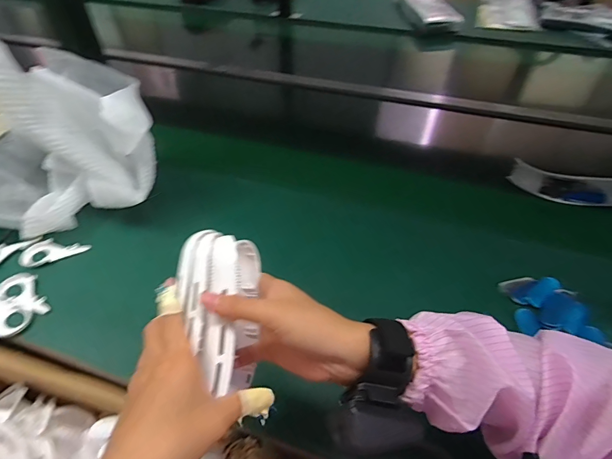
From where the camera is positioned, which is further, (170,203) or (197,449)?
(170,203)

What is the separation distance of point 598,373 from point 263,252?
56.8cm

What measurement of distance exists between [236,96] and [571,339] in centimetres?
145.9

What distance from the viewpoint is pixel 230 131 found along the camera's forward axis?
1632 mm

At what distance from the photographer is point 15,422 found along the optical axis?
400 millimetres

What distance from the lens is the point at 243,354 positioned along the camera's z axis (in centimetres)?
33.8

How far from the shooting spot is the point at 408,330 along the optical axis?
0.30 m

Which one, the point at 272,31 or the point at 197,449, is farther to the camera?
the point at 272,31

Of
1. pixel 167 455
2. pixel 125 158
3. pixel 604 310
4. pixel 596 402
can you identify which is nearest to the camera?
pixel 167 455

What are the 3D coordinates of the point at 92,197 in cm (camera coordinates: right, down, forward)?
(-33.3, -5.0, 56.8)

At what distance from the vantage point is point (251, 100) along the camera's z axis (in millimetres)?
1541

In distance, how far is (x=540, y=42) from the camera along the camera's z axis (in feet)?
3.76

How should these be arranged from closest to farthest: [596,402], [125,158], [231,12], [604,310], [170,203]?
[596,402], [604,310], [125,158], [170,203], [231,12]

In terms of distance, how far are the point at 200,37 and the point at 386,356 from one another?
1609 mm

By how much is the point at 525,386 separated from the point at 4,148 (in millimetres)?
786

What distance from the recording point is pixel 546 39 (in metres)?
1.13

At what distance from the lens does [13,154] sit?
0.62m

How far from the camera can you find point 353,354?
0.28m

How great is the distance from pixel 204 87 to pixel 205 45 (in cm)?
20.2

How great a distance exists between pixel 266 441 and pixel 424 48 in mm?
1373

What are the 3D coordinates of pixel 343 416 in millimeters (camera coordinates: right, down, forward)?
(26, 133, 266)

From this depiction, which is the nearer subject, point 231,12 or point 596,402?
point 596,402

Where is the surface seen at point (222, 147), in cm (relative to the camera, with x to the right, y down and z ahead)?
(-16.6, -16.2, 72.9)
